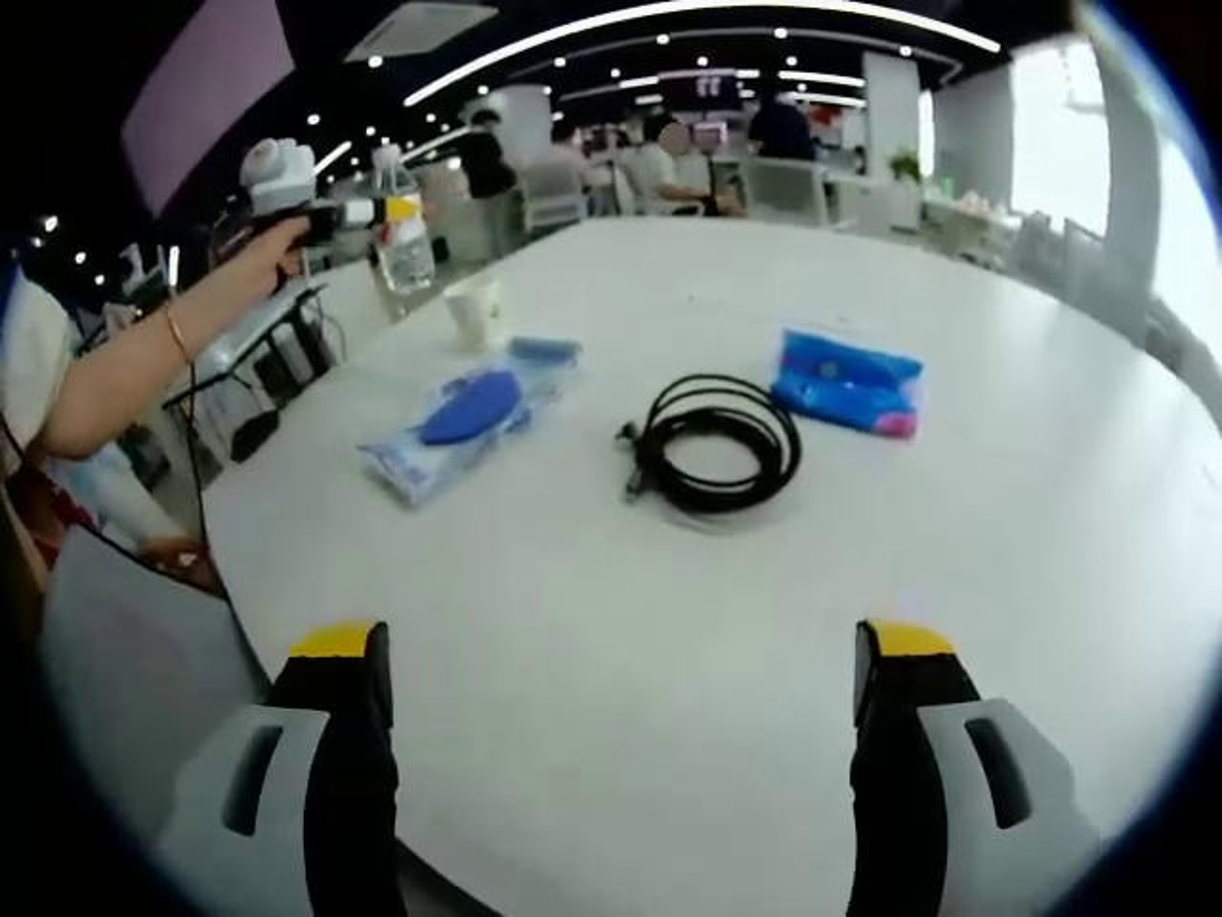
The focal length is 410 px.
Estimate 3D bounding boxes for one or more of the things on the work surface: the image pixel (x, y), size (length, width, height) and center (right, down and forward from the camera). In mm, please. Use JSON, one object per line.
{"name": "coiled black cable", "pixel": [770, 432], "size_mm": [157, 121, 17], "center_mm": [80, -22, 286]}

